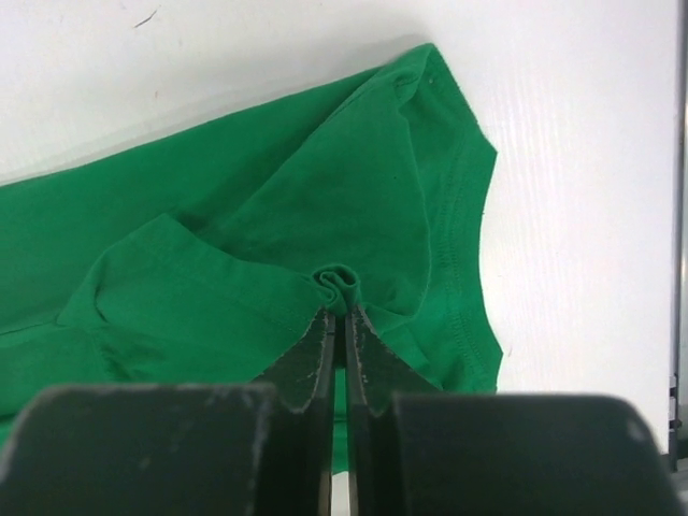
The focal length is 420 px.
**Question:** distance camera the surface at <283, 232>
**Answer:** 8.9 inches

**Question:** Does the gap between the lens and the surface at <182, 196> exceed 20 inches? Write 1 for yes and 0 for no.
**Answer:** 0

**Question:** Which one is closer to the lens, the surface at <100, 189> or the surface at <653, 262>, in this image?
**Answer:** the surface at <100, 189>

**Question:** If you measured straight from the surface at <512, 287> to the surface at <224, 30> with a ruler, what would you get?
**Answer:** 9.6 inches

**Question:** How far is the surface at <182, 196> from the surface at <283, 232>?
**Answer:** 2.5 inches

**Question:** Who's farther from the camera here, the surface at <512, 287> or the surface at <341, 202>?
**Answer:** the surface at <512, 287>

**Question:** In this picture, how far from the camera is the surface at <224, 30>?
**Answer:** 9.3 inches

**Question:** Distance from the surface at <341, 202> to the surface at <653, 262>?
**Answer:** 9.2 inches

